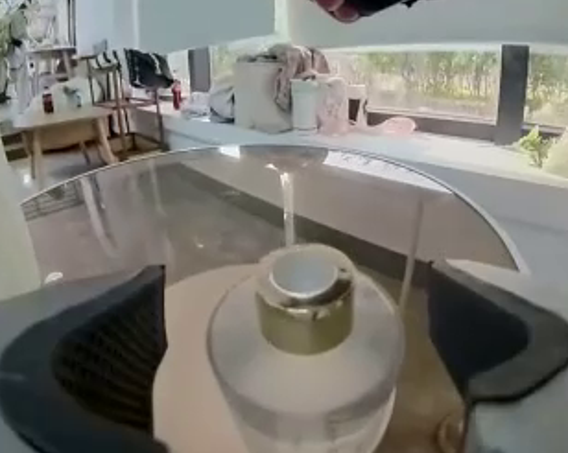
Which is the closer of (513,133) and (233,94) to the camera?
(513,133)

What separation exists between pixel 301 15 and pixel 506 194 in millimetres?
948

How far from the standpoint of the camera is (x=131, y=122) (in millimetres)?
1976

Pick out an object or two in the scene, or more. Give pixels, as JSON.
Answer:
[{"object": "small container", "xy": [305, 393]}, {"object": "pale round mat", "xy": [187, 448]}]

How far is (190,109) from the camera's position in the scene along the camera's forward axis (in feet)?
4.274

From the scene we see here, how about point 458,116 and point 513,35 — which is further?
point 458,116

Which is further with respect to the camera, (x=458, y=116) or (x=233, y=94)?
(x=233, y=94)

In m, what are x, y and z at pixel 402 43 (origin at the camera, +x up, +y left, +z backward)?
(0.553, -0.380, -0.686)

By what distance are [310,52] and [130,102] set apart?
113.0cm

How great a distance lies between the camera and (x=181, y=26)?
136.5 centimetres

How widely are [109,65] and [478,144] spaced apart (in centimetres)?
170.5

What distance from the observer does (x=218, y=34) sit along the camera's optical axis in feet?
3.861

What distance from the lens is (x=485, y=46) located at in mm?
551

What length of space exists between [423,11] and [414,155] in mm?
459

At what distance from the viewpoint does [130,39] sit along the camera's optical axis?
6.047 feet

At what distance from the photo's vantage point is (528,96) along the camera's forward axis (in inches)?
22.19

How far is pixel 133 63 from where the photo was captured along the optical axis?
1.207 metres

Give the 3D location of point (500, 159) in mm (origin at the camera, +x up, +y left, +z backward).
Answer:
(134, -546, -575)
